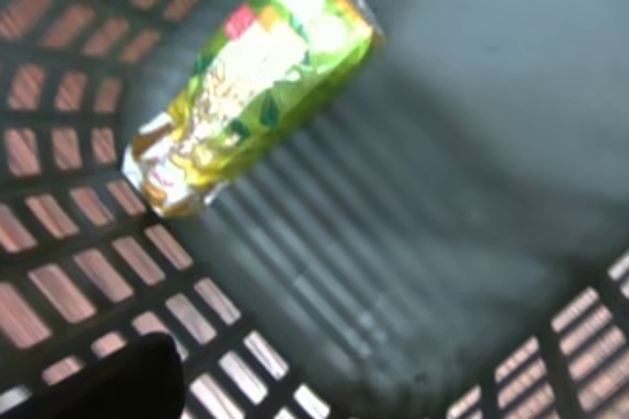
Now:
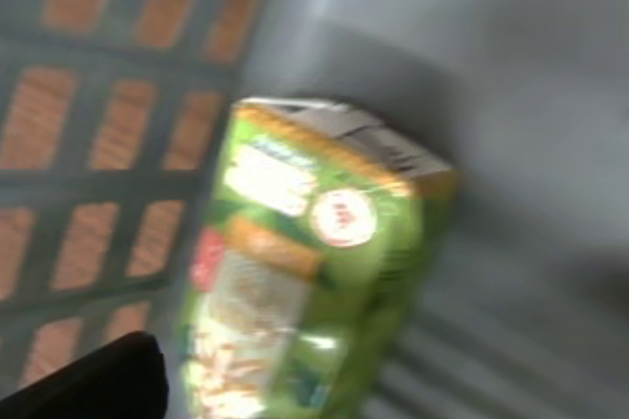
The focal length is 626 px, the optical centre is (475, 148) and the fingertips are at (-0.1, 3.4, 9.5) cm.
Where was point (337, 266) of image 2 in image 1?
[314, 58]
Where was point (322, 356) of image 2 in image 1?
[284, 100]
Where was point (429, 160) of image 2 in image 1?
[376, 24]
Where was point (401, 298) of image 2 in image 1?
[331, 92]
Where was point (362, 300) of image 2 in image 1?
[318, 81]
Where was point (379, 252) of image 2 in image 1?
[339, 59]
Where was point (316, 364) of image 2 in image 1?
[279, 103]
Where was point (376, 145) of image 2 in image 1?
[356, 3]
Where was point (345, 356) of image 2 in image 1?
[295, 106]
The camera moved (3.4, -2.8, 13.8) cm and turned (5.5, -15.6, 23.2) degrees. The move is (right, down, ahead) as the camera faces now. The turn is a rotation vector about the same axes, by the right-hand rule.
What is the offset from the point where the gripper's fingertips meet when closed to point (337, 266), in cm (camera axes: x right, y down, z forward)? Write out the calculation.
Match in image 1: (314, 58)
Lens distortion: small
Corrected for the turn = (314, 58) rotated by (-5.5, 15.6, -23.2) degrees = (474, 154)
Parallax in x = 474 − 337 = 137 px
Pixels from centre = 474 − 475 = -1 px
Depth = (focal length × move right − pixels from centre × move ahead) / parallax = (626 × 3.4 − (-1) × 13.8) / 137 = (2128.4 − (-13.8)) / 137 = 2142.2 / 137 = 15.6 cm
Right of the camera = (x − centre x) × depth / focal length = (337 − 475) × 15.6 / 626 = -3.4 cm
Down from the camera = (y − centre y) × depth / focal length = (266 − 148) × 15.6 / 626 = 2.9 cm
From the fingertips = (right, down, depth) − fingertips = (-3.4, 2.9, 15.6) − (-0.1, 3.4, 9.5) = (-3.3, -0.5, 6.1) cm
Would closing now pinch that exact spot? no
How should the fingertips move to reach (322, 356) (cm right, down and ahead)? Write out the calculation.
Match in image 1: (284, 100)
Lens distortion: small
Corrected for the turn = (284, 100) rotated by (-5.5, 15.6, -23.2) degrees = (464, 202)
Parallax in y = 202 − 356 = -154 px
Pixels from centre = 202 − 148 = 54 px
Depth = (focal length × move down − pixels from centre × move ahead) / parallax = (626 × (-2.8) − 54 × 13.8) / (-154) = (-1752.8 − 745.2) / (-154) = -2498 / (-154) = 16.2 cm
Right of the camera = (x − centre x) × depth / focal length = (322 − 475) × 16.2 / 626 = -4.0 cm
Down from the camera = (y − centre y) × depth / focal length = (356 − 148) × 16.2 / 626 = 5.4 cm
From the fingertips = (right, down, depth) − fingertips = (-4.0, 5.4, 16.2) − (-0.1, 3.4, 9.5) = (-3.9, 2.0, 6.7) cm
Would closing now pinch that exact spot? no
